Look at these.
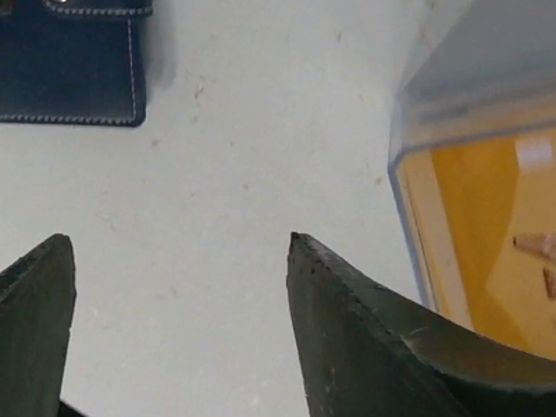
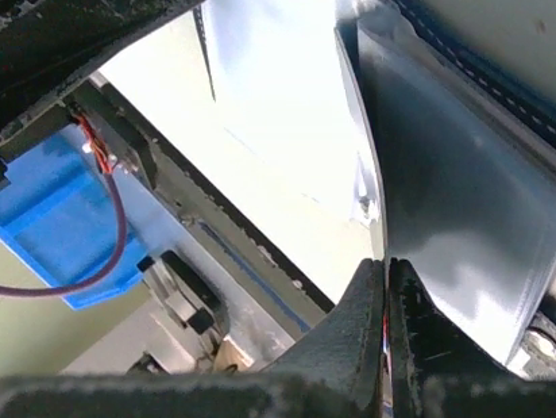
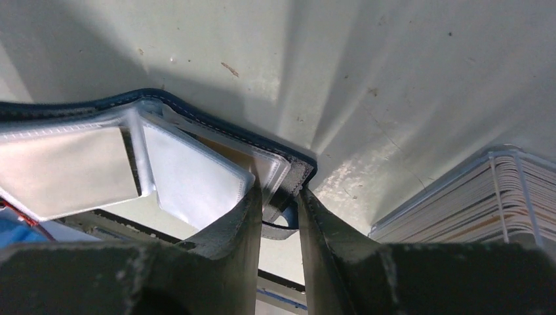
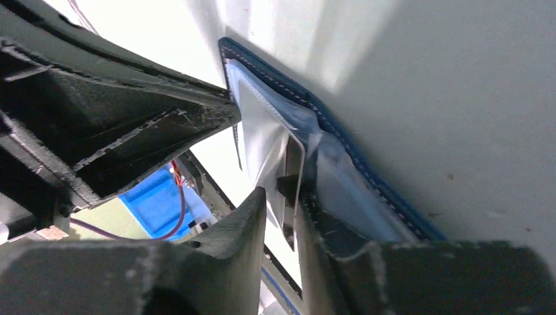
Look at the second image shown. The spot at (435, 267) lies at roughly 149 mm from the camera.
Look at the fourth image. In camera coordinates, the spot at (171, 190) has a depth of 671 mm.
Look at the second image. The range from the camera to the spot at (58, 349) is 1904 mm.
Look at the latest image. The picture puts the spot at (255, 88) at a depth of 120 mm.
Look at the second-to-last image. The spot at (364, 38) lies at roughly 77 mm from the camera.
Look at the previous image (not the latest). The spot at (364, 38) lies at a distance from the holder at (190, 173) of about 91 mm.
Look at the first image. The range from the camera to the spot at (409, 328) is 92 mm.
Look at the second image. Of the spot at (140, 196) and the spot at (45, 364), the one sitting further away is the spot at (45, 364).
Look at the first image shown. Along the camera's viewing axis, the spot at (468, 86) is 210 mm out.
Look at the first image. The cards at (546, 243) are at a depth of 185 mm.
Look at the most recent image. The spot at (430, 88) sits 67 mm from the camera.
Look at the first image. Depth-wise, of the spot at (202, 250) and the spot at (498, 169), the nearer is the spot at (498, 169).
